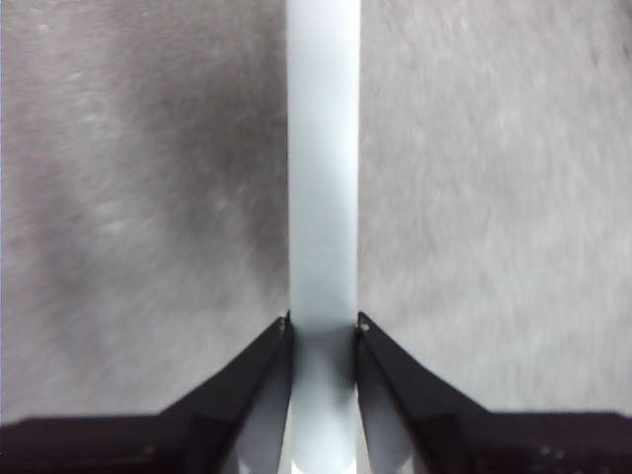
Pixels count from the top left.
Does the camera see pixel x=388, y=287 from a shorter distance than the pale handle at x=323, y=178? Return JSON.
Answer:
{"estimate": false}
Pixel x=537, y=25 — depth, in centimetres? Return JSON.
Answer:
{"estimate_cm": 28.2}
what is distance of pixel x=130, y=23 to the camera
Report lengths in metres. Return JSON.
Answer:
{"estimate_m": 0.238}
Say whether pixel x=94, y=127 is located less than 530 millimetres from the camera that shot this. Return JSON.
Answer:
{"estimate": true}
